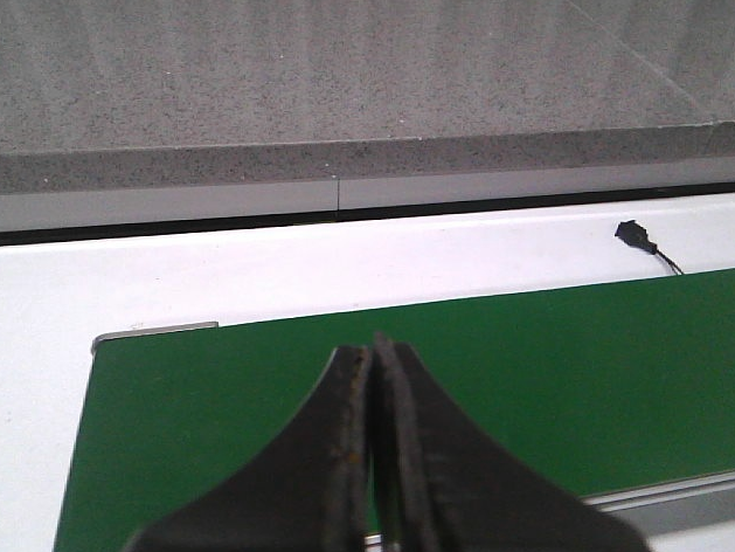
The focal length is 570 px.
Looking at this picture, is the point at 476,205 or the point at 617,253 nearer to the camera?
the point at 617,253

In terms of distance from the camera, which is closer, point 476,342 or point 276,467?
point 276,467

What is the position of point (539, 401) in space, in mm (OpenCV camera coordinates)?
(104, 76, 352)

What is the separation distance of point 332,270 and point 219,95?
21.3cm

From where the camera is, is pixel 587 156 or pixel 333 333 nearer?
pixel 333 333

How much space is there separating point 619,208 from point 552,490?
1.989ft

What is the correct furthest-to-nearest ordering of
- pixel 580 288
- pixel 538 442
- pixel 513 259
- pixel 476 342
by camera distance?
pixel 513 259 > pixel 580 288 > pixel 476 342 > pixel 538 442

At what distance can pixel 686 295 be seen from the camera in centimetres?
42.2

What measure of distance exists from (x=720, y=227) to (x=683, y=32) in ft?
1.031

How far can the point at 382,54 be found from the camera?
25.87 inches

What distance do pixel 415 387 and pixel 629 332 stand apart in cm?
34.2

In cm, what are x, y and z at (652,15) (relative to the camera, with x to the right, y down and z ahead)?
(39.9, -36.4, 79.3)

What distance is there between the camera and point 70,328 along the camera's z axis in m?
0.467

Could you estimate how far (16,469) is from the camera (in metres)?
0.380

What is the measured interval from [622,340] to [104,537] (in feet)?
1.071

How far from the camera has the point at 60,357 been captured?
0.445 meters

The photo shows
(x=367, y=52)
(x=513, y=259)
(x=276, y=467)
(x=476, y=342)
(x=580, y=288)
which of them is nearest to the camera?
(x=276, y=467)

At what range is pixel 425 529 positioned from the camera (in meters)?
0.066

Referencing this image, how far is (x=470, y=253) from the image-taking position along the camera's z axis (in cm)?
55.3

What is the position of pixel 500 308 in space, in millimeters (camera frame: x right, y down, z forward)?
(94, 23, 407)

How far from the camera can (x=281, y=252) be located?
1.785 feet

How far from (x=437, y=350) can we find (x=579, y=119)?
0.312 meters

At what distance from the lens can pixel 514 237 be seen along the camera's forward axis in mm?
572
